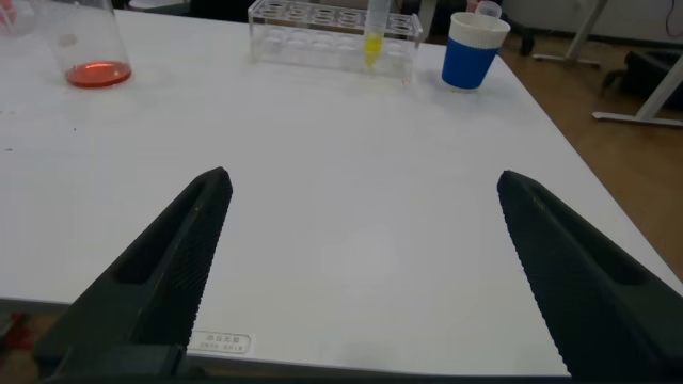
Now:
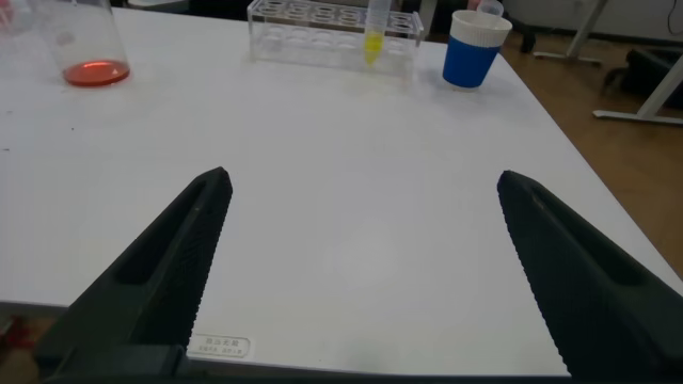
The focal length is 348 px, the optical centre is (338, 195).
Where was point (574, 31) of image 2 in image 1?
[573, 33]
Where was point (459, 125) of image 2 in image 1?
[458, 126]
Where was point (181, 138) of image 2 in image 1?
[183, 138]
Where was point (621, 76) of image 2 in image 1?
[620, 78]
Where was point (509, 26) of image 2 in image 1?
[507, 27]
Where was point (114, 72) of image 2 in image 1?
[116, 73]
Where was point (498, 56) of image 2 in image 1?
[497, 57]
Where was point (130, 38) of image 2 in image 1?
[132, 40]
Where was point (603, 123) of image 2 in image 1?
[602, 124]
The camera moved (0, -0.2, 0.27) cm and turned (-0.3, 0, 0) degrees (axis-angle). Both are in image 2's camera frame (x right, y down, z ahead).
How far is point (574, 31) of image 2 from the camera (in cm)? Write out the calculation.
Same point in image 1: (573, 33)
Lens distortion: small
With the camera's turn undone = (573, 33) rotated by (0.3, 0, 0) degrees = (574, 31)
Parallax in x = 574 - 574 = 0 px, too small to triangulate
Depth ~ 323.4 cm
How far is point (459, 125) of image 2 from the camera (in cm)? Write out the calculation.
Same point in image 1: (458, 126)
Lens distortion: small
With the camera's turn undone = (458, 126) rotated by (0.3, 0, 0) degrees = (458, 124)
Parallax in x = 458 - 459 = -1 px, too small to triangulate
Depth ~ 42.7 cm
